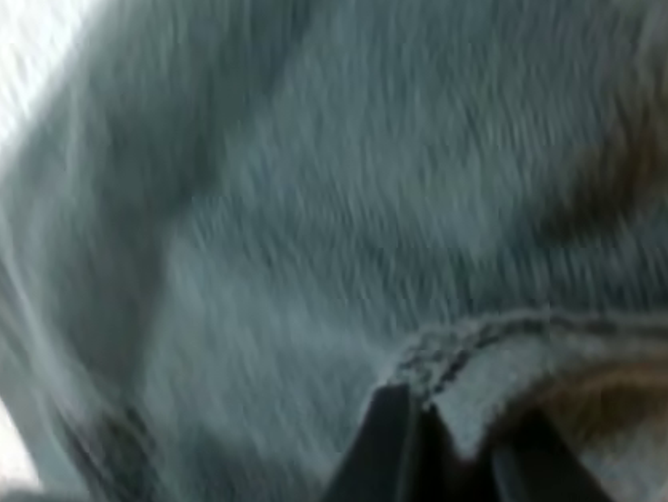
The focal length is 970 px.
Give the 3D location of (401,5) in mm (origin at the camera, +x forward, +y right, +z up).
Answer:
(138, 10, 35)

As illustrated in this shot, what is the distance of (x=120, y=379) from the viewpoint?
22.4 cm

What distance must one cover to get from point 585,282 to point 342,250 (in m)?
0.043

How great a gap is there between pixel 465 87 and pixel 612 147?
2.3 centimetres

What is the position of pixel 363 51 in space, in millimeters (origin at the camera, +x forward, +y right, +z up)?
(145, 4, 30)

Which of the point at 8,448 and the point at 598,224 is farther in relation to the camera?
the point at 8,448

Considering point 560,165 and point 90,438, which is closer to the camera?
point 560,165

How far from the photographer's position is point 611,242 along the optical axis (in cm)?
12.9

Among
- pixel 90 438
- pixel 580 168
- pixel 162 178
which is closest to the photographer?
pixel 580 168

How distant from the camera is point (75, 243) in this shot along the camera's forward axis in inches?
8.20

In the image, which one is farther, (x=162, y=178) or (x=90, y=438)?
(x=90, y=438)

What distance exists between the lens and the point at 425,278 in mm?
151

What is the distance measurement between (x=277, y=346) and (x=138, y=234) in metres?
0.038

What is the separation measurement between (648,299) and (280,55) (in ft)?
0.226

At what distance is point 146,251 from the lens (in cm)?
19.7

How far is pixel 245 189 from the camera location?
0.563 ft

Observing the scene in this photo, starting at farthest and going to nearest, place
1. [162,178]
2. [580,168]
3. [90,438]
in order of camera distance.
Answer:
[90,438]
[162,178]
[580,168]

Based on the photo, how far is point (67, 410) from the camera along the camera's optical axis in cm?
24.7

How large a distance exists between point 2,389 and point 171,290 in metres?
0.105

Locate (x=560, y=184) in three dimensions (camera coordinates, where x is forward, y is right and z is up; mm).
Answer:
(128, 30, 9)

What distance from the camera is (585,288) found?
0.134m

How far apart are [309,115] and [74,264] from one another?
0.260 feet

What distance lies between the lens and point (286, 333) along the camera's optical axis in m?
0.177
